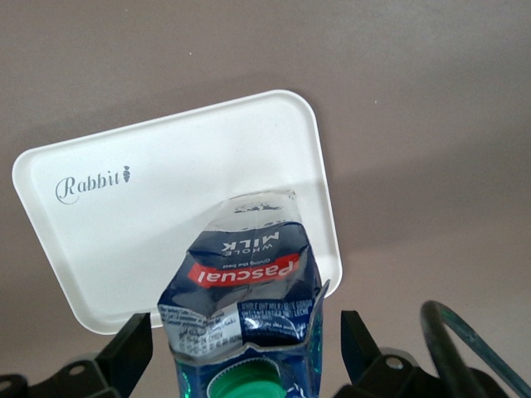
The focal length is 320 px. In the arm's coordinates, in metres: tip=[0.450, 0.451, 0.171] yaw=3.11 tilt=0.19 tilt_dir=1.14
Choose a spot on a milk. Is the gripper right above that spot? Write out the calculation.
Milk: at (244, 306)
Spot straight below the gripper: (246, 317)
Error right in the picture: about 0.004 m
Error up in the picture: about 0.029 m
Picture right, in the arm's axes = (cos(yaw), sin(yaw)) = (cos(3.11), sin(3.11)) = (-1.000, 0.032)
Picture up, in the arm's axes = (-sin(yaw), cos(yaw)) = (-0.032, -1.000)
Move = error right * picture right + error up * picture up = 0.004 * (-1.000, 0.032) + 0.029 * (-0.032, -1.000) = (-0.005, -0.029) m
Goal = tip + move = (0.450, 0.451) + (-0.005, -0.029) = (0.445, 0.422) m
Length of the move = sqrt((-0.005)^2 + (-0.029)^2) = 0.029 m
Lined up (within 0.02 m)? 0.029 >= 0.02, so no
